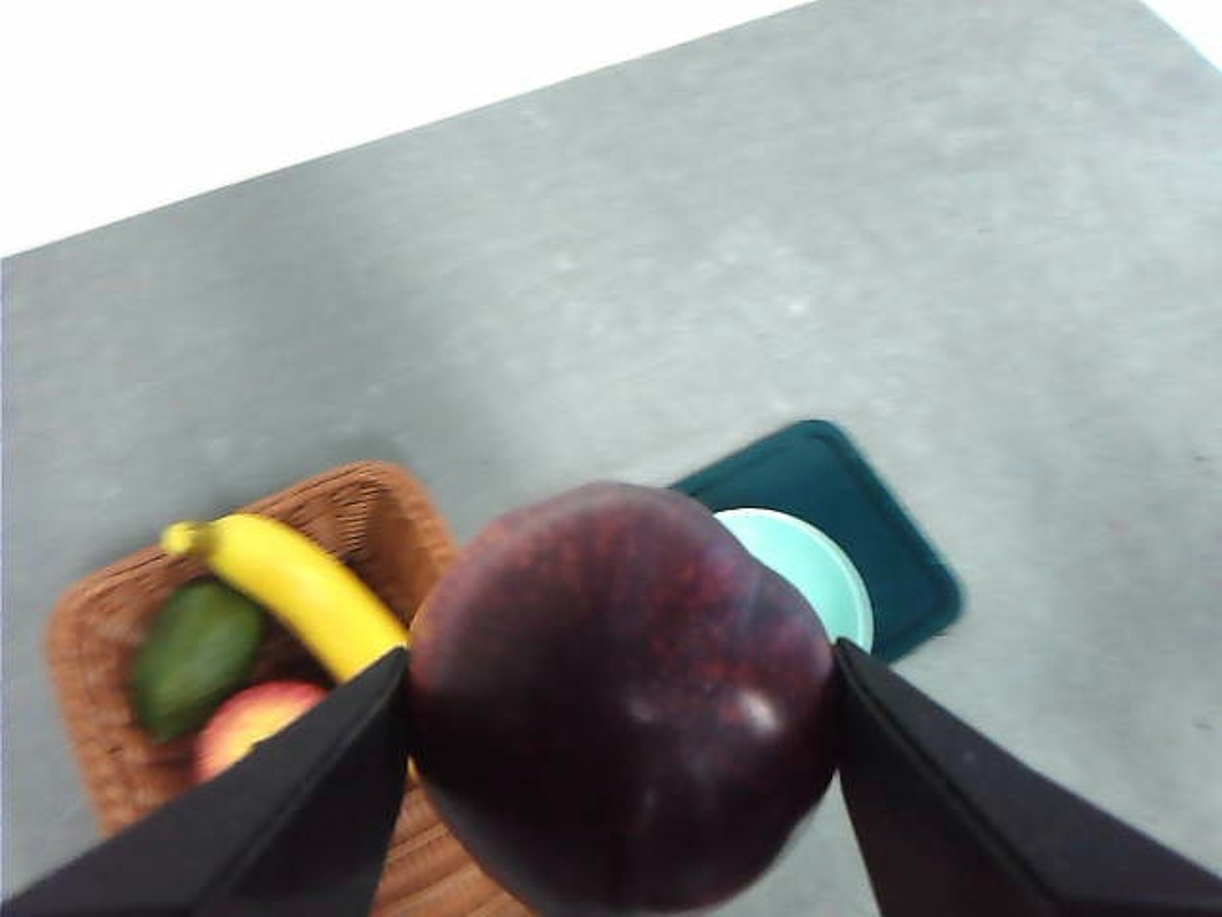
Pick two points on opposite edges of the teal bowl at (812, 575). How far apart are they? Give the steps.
True size ≈ 9.5 cm
Edge pixels: (756, 509), (873, 634)
Size in pixels = √((873 - 756)² + (634 - 509)²) = 171 px
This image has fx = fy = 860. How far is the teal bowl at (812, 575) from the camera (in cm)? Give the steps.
Depth = focal length × true size / size in pixels = 860 × 9.5 / 171 = 47.8 cm
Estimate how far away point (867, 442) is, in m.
0.602
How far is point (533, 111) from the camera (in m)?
0.707
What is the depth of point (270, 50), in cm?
56.1
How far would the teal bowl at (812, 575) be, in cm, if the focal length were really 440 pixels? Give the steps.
Depth = focal length × true size / size in pixels = 440 × 9.5 / 171 = 24.4 cm
